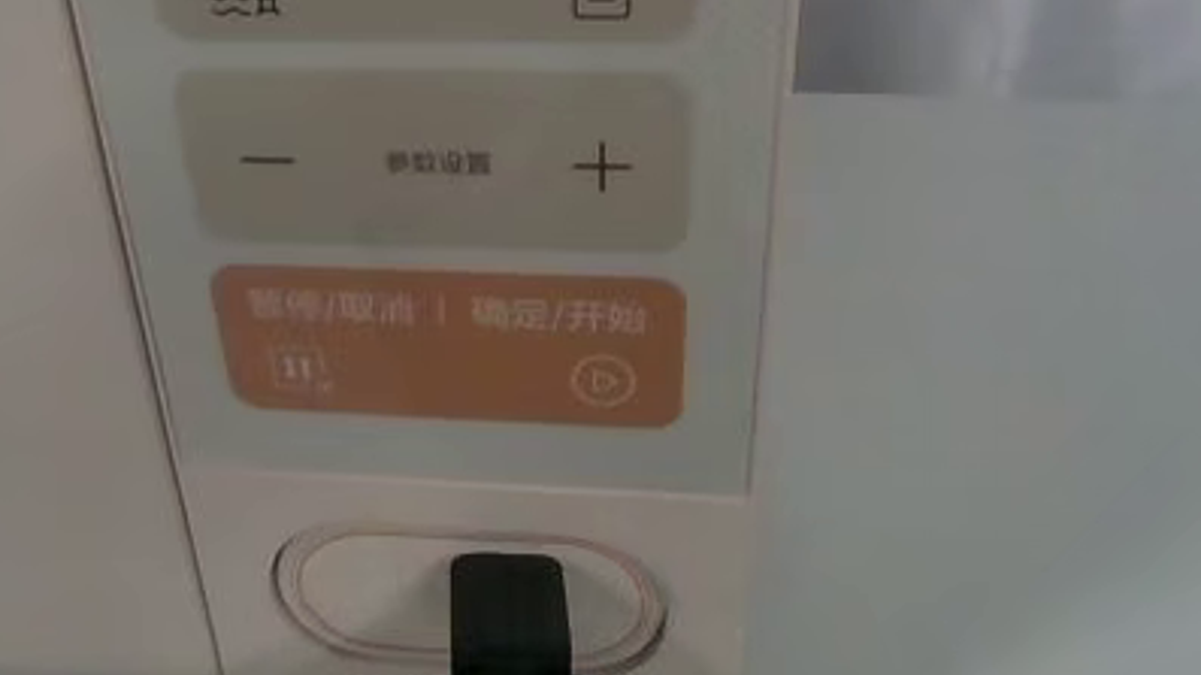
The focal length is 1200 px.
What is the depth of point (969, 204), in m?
0.333
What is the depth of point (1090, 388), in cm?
26.5
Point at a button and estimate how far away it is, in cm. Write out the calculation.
Location: (370, 158)
Edge pixels: (189, 161), (688, 161)
Apparent span = 688 - 189 = 499 px
True span ≈ 5.8 cm
Distance from the camera = focal length * true span / apparent span = 1200 * 5.8 / 499 = 13.9 cm
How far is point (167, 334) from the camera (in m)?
0.156
